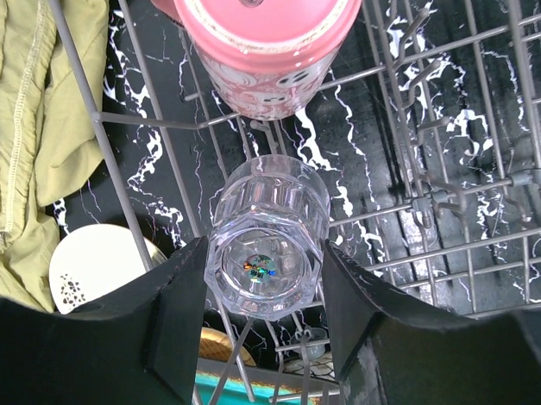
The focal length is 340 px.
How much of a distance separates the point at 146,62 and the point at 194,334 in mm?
312

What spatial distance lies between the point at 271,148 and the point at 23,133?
240mm

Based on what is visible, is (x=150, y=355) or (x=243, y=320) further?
(x=243, y=320)

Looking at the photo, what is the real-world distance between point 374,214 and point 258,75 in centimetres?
19.4

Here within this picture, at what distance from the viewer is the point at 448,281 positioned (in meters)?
0.308

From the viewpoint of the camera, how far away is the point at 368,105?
0.293 m

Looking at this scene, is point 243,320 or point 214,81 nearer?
point 214,81

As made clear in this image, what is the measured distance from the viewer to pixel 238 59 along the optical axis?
148 mm

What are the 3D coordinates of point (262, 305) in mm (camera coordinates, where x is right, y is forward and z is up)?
(-3, 145, -45)

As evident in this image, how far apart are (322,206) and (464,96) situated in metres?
0.203

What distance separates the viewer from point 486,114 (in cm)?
25.3

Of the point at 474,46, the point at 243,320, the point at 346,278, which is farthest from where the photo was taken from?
the point at 243,320

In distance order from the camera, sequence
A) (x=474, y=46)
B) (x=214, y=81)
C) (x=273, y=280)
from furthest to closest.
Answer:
1. (x=474, y=46)
2. (x=214, y=81)
3. (x=273, y=280)

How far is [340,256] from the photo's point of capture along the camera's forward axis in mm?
120

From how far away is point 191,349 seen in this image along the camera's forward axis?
0.255 feet

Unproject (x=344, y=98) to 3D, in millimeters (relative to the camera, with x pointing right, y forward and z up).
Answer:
(65, 296, 92)

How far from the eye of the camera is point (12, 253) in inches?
15.07

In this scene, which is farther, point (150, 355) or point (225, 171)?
point (225, 171)

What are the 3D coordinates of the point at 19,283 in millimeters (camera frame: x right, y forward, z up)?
(-285, 379, -93)

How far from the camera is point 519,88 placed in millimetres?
269

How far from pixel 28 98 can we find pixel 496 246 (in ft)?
1.468

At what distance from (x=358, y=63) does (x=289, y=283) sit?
0.223 metres

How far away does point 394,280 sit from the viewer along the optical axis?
315 millimetres
